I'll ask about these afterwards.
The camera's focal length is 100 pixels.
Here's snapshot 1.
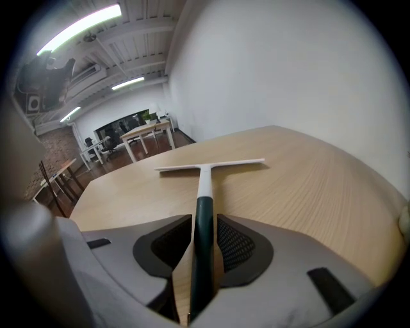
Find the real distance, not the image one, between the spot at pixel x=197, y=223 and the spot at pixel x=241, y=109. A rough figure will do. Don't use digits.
ninety-six centimetres
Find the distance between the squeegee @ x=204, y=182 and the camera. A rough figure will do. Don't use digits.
thirteen centimetres
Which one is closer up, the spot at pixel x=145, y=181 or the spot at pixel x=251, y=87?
the spot at pixel x=145, y=181
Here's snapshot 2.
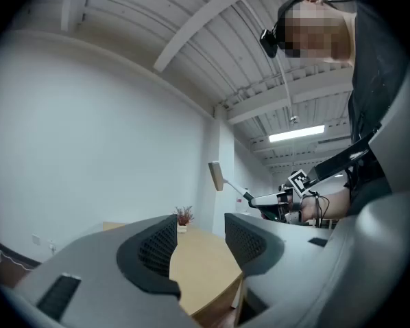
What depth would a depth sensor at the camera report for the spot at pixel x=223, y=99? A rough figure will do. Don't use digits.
two hundred ten centimetres
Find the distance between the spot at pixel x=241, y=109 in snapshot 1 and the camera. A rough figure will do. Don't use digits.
eighty centimetres
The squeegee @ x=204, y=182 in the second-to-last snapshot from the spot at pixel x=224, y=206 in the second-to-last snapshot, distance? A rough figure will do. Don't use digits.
five centimetres
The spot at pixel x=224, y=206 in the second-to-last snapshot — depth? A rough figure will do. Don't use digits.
fourteen centimetres
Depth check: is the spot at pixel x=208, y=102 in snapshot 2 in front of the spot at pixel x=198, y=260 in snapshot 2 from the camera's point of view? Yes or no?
no
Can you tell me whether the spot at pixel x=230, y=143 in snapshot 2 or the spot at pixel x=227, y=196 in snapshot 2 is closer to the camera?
the spot at pixel x=227, y=196 in snapshot 2
